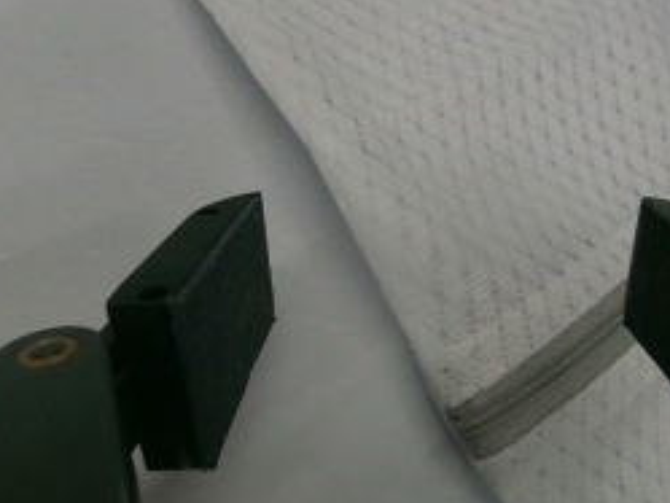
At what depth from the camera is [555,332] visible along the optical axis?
133 millimetres

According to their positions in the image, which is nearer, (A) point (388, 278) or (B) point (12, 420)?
(B) point (12, 420)

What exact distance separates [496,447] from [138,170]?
9.7 cm

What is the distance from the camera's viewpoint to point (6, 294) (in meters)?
0.119

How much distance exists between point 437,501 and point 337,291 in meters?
0.048

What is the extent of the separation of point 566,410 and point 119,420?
0.325ft

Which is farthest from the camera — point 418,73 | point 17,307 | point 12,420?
point 418,73

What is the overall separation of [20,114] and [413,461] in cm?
10.8

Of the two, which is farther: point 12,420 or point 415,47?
point 415,47

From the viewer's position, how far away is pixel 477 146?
0.144 metres

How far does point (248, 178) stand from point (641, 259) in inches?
3.27

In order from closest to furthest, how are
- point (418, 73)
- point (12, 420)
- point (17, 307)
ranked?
point (12, 420), point (17, 307), point (418, 73)

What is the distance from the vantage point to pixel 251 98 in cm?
13.9

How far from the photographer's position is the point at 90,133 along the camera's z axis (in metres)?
0.130

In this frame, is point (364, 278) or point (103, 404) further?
point (364, 278)

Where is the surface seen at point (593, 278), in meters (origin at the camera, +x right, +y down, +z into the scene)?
(0.064, 0.007, 0.138)

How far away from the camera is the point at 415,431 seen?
122 mm

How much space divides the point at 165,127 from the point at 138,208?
0.77 inches

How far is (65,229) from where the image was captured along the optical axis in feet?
0.407

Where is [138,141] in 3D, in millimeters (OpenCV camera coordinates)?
(-41, -24, 132)

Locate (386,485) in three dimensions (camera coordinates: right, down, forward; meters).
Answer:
(0.011, 0.047, 0.118)

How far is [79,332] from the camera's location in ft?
0.254

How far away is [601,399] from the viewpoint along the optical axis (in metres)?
0.129
